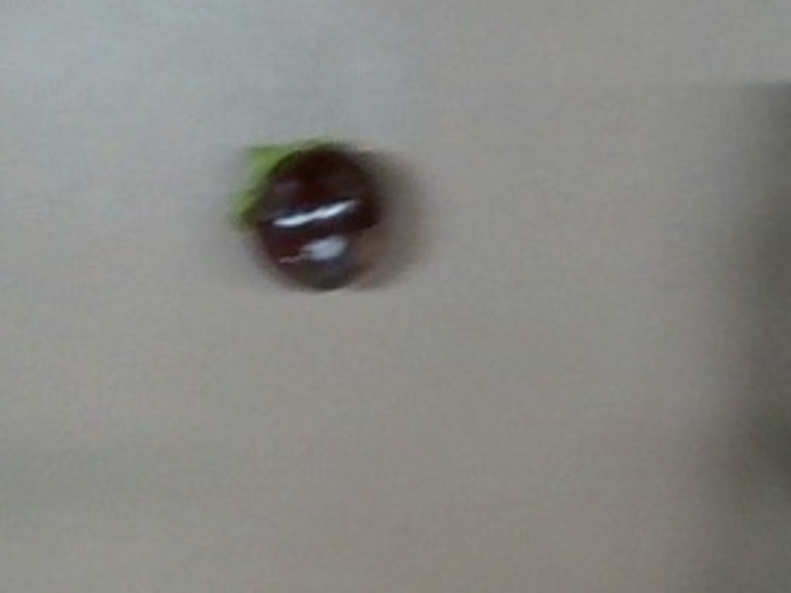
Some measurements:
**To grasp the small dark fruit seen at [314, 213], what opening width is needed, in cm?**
approximately 6.0 cm

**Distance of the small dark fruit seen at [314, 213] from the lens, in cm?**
approximately 46.0 cm

